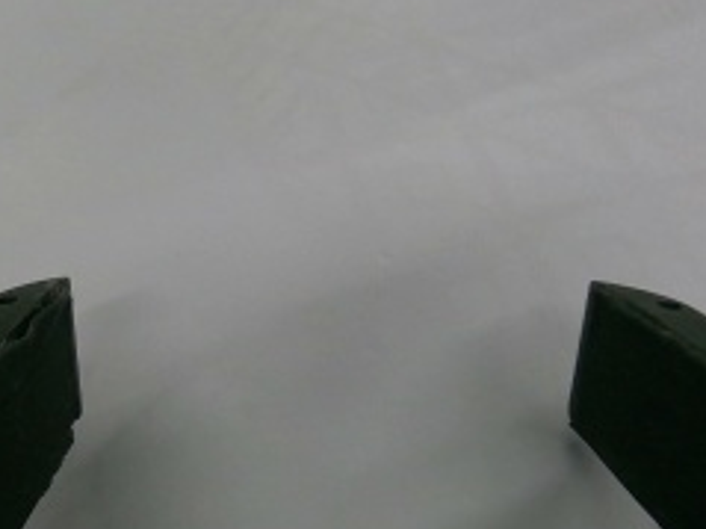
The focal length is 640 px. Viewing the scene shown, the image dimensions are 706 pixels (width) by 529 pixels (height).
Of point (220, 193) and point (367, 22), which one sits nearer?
point (220, 193)

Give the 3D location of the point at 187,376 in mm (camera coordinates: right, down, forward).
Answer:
(-32, 22, 119)

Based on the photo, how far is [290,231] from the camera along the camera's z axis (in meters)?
0.135

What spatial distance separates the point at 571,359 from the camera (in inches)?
5.01

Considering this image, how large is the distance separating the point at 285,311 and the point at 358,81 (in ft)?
0.198

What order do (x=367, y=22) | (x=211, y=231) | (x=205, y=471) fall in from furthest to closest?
(x=367, y=22) → (x=211, y=231) → (x=205, y=471)

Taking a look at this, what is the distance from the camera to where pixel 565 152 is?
0.148m

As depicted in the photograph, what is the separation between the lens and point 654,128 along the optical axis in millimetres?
152

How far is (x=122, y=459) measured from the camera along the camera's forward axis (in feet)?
0.364

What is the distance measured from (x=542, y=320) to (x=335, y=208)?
4.7 cm

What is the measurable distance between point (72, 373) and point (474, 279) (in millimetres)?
80

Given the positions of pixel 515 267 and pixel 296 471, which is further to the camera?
pixel 515 267

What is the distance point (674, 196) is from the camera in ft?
0.475

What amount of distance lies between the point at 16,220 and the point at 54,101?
0.106ft

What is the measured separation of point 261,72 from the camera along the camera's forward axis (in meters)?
0.152

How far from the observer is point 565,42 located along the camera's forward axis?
16.1cm

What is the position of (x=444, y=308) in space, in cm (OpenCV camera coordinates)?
(1.7, 0.9, 13.0)

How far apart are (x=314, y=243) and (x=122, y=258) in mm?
40

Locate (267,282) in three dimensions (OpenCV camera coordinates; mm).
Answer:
(-18, 4, 129)

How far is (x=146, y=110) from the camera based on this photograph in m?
0.145

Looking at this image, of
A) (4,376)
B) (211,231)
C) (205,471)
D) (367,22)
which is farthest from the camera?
(367,22)

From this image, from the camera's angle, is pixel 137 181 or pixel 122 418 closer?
pixel 122 418

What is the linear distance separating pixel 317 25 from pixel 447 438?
10.3cm
